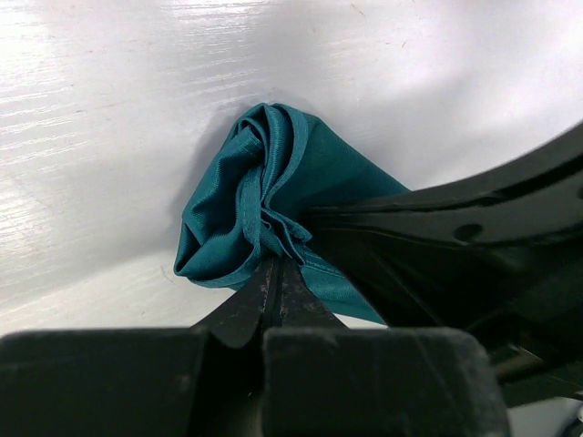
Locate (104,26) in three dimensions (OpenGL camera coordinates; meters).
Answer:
(-0.063, 0.065, -0.117)

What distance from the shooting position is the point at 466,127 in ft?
0.707

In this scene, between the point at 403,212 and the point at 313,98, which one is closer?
the point at 403,212

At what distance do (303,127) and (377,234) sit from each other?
5.2 centimetres

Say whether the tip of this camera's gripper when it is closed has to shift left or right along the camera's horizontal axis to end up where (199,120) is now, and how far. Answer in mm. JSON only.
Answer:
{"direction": "left", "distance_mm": 33}

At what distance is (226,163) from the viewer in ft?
0.469

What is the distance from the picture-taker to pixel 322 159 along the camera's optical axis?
0.164 meters

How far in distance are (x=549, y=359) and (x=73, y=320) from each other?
0.180 meters

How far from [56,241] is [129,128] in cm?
5.4

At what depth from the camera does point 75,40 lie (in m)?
0.115

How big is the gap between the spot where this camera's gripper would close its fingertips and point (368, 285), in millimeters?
38

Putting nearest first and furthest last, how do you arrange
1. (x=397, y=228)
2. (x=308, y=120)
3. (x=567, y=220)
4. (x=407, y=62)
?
(x=567, y=220) → (x=397, y=228) → (x=308, y=120) → (x=407, y=62)

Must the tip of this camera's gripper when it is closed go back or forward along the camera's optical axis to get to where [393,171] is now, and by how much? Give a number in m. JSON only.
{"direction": "forward", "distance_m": 0.055}

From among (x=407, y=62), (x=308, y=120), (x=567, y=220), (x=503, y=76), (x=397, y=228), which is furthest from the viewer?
(x=503, y=76)

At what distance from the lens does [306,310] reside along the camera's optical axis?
0.087m

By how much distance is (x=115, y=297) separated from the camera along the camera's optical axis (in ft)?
0.529

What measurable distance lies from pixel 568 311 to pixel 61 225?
0.567 feet

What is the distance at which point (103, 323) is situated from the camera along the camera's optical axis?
0.165 meters

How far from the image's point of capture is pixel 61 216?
13.6cm

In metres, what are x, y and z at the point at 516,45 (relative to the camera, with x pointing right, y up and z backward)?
(0.129, 0.103, -0.204)

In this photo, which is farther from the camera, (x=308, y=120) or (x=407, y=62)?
(x=407, y=62)

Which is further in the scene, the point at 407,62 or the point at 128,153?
the point at 407,62

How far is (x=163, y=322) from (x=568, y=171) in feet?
0.580

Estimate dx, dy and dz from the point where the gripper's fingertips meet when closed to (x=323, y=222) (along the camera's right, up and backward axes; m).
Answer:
(0.018, 0.017, -0.002)

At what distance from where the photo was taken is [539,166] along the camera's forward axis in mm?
109

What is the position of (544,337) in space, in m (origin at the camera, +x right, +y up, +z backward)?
(0.074, -0.034, -0.104)

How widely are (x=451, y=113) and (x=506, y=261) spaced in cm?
13.0
